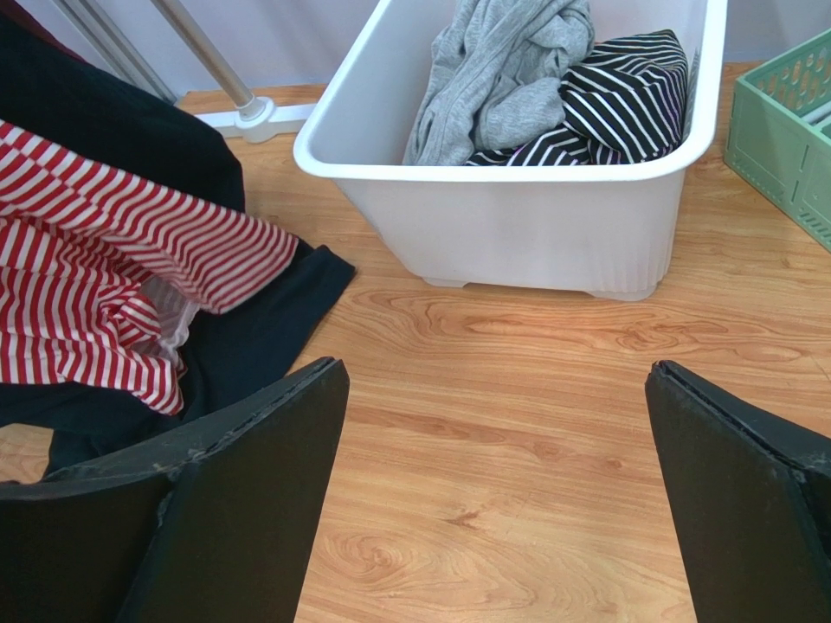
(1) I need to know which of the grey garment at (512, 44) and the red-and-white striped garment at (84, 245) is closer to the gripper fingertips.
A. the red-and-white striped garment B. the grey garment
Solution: B. the grey garment
